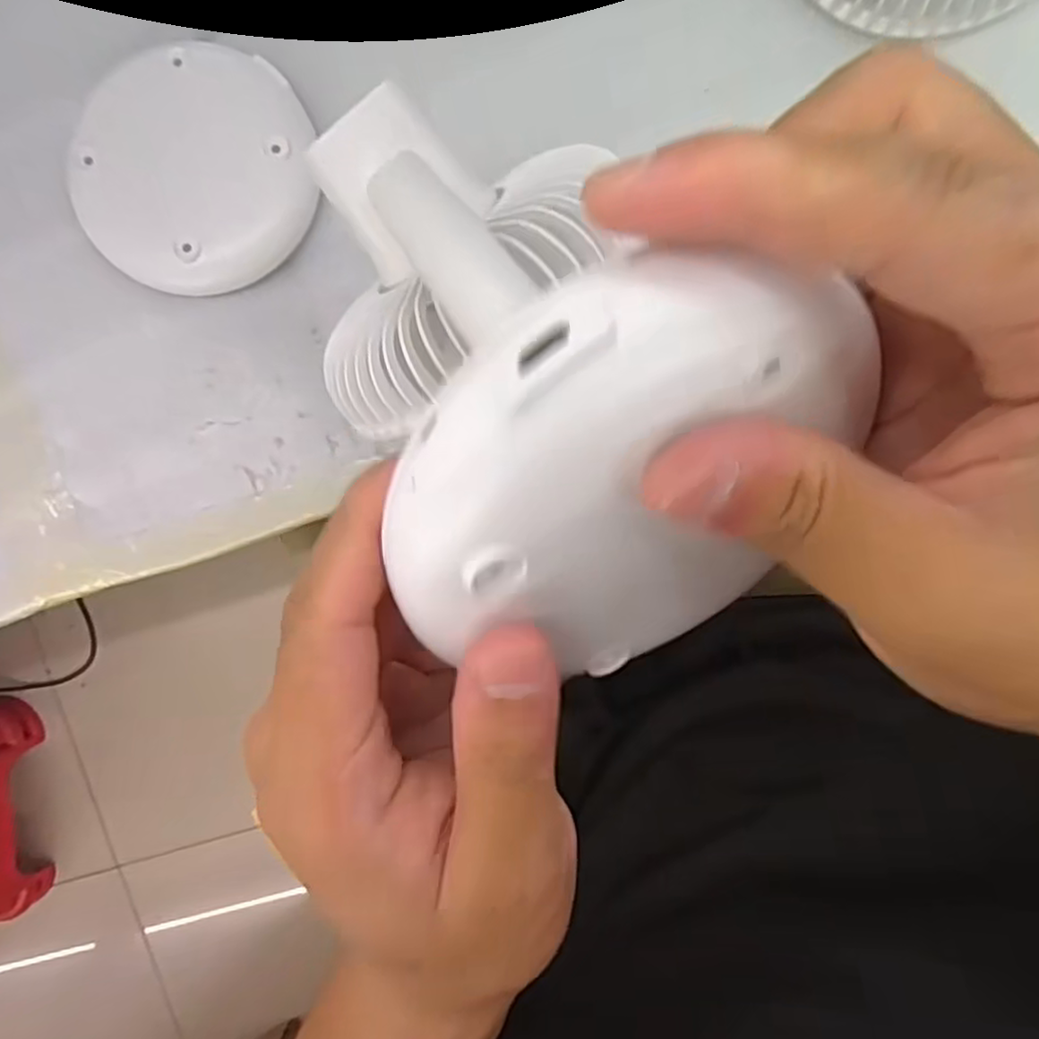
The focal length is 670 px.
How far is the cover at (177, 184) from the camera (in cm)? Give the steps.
Endpoints: (192, 41), (192, 297)
Real size ~ 11.4 cm
Size in pixels = 297 - 41 = 256 px
Depth = focal length * real size / size in pixels = 670 * 11.4 / 256 = 29.8 cm
